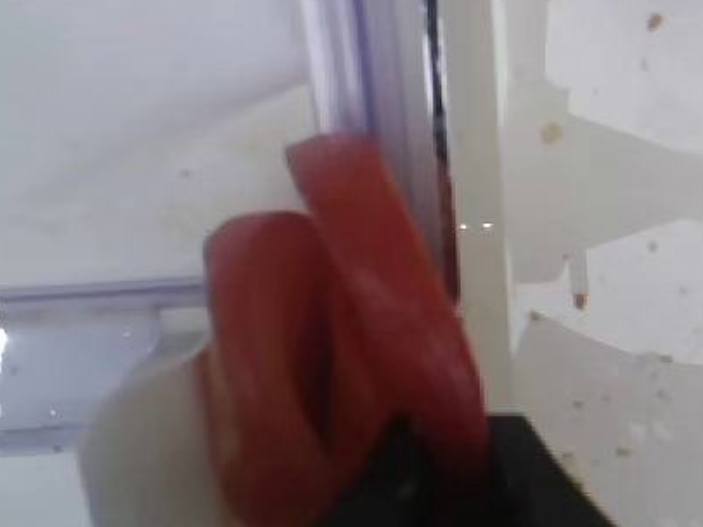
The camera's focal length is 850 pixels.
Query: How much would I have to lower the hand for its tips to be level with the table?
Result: 48 millimeters
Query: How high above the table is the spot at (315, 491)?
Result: 53 millimeters
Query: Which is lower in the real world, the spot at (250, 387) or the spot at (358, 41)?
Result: The spot at (358, 41)
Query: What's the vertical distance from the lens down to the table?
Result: 152 millimeters
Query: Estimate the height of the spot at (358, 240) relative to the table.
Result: 45 millimeters
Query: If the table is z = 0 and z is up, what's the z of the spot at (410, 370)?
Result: 54 millimeters
